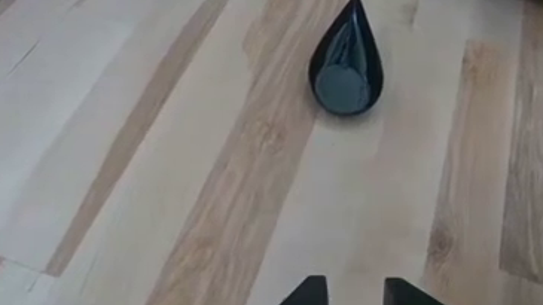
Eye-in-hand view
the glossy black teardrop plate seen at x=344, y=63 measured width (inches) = 1.9
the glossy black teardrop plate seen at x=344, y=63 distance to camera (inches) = 12.7
